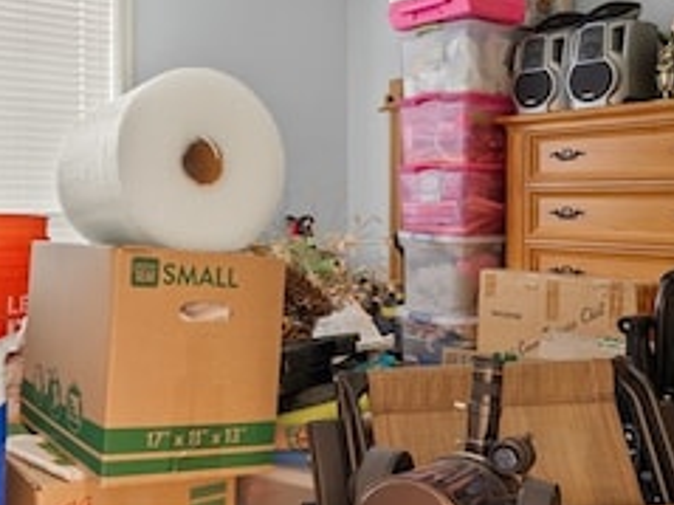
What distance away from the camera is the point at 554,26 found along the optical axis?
3.50m

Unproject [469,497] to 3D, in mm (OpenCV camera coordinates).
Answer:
(106, 208, 713)

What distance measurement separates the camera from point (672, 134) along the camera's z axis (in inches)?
121

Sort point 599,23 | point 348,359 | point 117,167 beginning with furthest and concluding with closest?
point 599,23 → point 348,359 → point 117,167

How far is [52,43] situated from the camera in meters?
3.57

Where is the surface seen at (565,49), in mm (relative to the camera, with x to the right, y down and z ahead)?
(905, -840, 3404)

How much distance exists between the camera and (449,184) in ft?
11.7

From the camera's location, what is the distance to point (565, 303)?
8.64 feet

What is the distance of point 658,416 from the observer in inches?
49.9

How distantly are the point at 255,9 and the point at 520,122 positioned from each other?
1.65 meters

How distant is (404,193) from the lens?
3.73 metres

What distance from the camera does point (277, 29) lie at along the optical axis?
4.39 m

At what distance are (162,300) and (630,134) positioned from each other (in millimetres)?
2513

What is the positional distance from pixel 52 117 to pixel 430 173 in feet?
5.86

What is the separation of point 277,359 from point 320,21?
368cm

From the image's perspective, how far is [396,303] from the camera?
338 centimetres

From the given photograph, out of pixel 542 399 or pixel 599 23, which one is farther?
pixel 599 23

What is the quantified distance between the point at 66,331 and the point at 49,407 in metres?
0.14

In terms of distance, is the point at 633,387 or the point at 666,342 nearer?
the point at 633,387

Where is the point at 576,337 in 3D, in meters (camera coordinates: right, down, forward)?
(0.67, 0.24, 2.44)

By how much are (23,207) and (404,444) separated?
2.82 meters

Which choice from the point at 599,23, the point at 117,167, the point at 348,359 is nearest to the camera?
the point at 117,167

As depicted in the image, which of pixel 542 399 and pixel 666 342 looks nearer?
pixel 542 399
